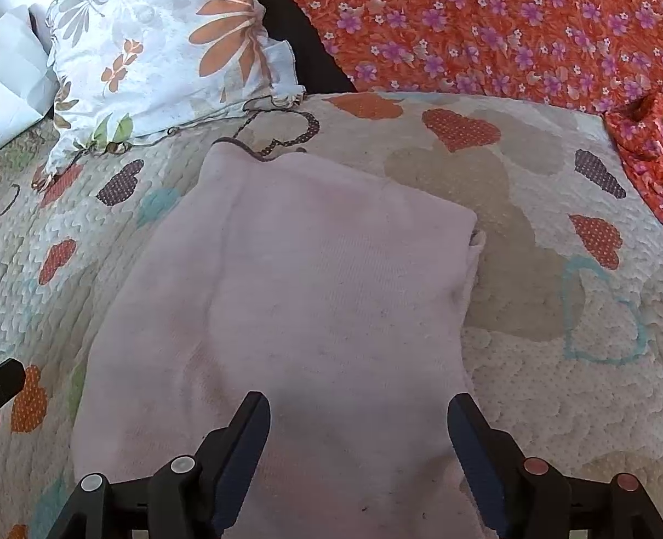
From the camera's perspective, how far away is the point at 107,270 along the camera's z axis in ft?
0.846

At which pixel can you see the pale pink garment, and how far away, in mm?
[308, 315], 150 mm

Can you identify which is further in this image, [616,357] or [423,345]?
[616,357]

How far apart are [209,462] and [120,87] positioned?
1.587 feet

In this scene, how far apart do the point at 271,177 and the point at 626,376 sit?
28.4cm

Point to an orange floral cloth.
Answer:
(501, 13)

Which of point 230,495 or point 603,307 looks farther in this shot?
point 603,307

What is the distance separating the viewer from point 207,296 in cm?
16.5

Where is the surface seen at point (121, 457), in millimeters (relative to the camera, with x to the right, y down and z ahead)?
(-93, 76, 108)

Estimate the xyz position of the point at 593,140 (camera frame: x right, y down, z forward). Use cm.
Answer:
(34.8, -19.1, 33.4)

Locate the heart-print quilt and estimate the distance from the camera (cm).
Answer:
(555, 217), 24.7 cm

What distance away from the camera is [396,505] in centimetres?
10.5

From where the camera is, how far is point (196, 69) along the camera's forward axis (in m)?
0.347

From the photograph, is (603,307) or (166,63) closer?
(603,307)

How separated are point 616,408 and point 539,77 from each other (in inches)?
17.87

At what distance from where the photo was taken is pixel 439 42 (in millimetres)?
371

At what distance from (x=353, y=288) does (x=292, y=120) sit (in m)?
0.277

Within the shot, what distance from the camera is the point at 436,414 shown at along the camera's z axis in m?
0.124

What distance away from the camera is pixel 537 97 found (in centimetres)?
39.3

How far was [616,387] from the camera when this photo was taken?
15.5cm
